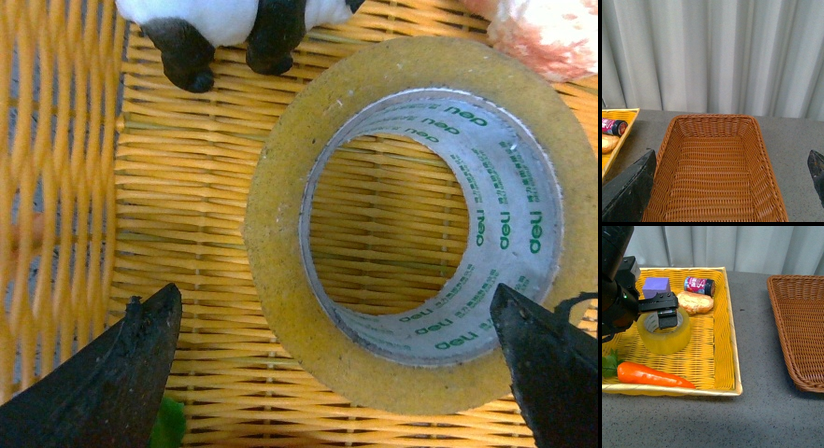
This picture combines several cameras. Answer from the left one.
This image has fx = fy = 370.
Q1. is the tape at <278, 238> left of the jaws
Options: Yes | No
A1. Yes

